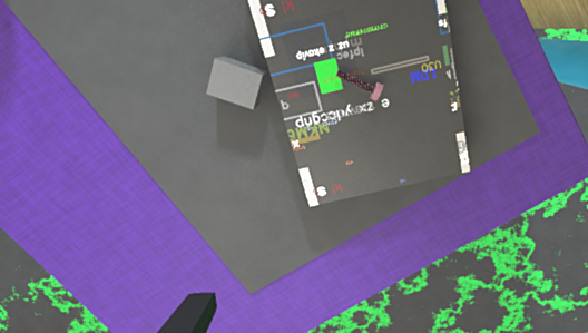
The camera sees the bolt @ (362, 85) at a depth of 33.5 cm.
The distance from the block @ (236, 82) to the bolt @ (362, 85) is 10.7 cm.
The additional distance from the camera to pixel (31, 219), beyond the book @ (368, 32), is 14.1 cm.
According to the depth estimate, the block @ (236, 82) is 36.5 cm from the camera.
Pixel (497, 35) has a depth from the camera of 34.7 cm.
